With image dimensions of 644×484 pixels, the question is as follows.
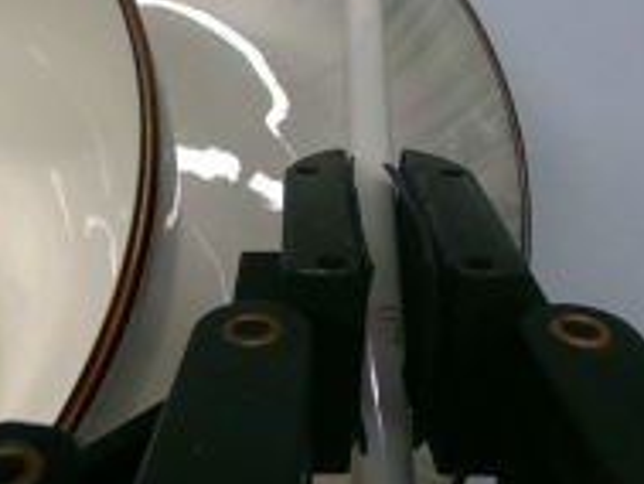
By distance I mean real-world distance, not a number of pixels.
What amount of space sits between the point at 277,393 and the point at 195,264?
82 millimetres

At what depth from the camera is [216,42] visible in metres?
0.16

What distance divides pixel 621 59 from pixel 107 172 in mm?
119

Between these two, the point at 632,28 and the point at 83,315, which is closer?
the point at 83,315

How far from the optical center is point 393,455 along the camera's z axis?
86 mm

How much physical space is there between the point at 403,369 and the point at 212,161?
7.4cm

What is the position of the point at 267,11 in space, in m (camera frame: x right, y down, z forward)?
(-0.012, -0.049, 0.154)

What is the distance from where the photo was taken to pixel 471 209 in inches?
3.47

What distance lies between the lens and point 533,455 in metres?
0.07

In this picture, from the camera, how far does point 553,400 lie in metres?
0.07

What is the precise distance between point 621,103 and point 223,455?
0.459 feet

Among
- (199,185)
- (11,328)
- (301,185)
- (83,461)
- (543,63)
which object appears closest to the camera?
(83,461)

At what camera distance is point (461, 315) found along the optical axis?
77 mm

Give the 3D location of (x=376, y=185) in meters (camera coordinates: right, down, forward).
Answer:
(0.007, -0.008, 0.099)

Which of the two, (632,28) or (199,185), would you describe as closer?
(199,185)

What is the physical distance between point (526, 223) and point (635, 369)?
0.05 meters

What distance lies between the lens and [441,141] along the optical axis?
137 mm

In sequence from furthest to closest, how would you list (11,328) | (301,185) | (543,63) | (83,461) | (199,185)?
(543,63) → (199,185) → (11,328) → (301,185) → (83,461)

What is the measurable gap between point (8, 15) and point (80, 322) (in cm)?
5.2

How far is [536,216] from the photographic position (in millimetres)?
156

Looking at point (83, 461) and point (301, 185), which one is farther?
point (301, 185)

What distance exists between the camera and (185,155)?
0.15m

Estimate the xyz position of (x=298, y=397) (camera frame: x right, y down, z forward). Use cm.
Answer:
(-0.2, 1.3, 6.3)
